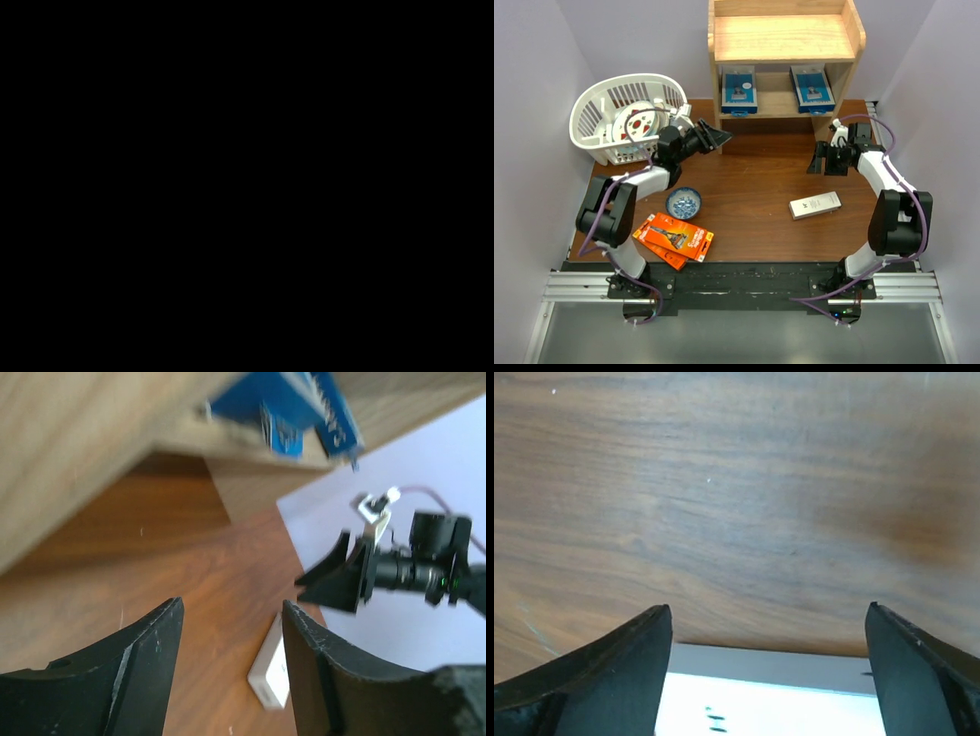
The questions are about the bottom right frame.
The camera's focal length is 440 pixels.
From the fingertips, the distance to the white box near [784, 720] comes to 9.6 cm.
